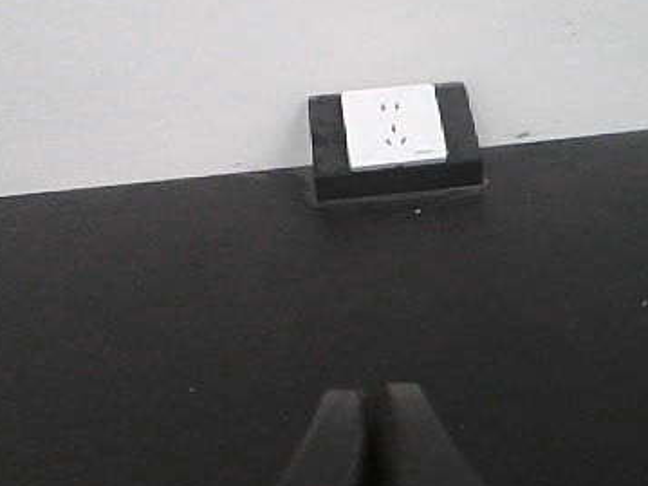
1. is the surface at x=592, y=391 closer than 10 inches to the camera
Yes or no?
No
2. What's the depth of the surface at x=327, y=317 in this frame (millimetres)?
601 millimetres
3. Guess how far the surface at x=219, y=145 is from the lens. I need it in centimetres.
83.6 centimetres
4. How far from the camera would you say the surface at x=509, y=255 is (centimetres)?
65.1 centimetres
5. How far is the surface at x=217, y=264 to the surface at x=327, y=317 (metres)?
0.123 metres
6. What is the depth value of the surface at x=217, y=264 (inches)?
27.0 inches
